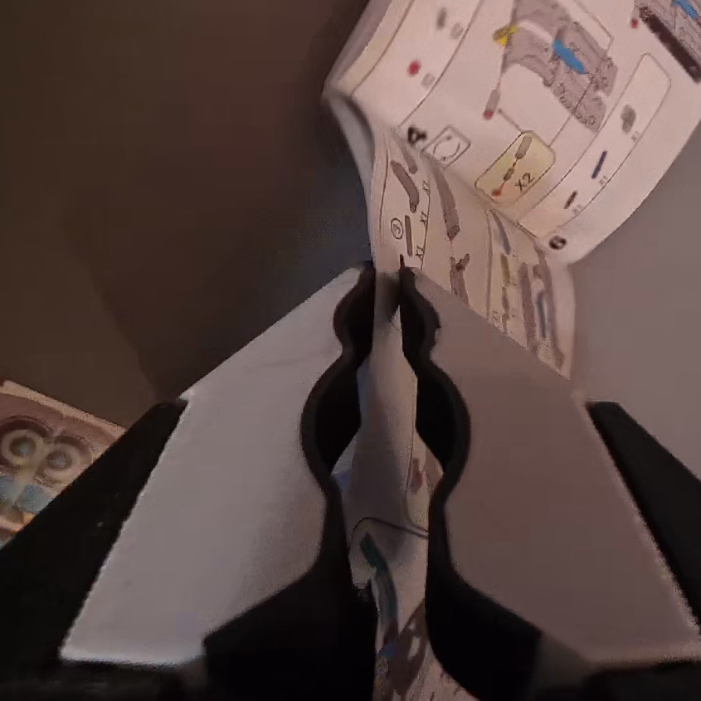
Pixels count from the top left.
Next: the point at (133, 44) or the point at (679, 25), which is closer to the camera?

The point at (133, 44), it seems.

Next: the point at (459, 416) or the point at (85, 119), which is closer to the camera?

The point at (459, 416), it seems.

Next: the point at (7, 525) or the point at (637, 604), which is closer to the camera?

The point at (637, 604), it seems.

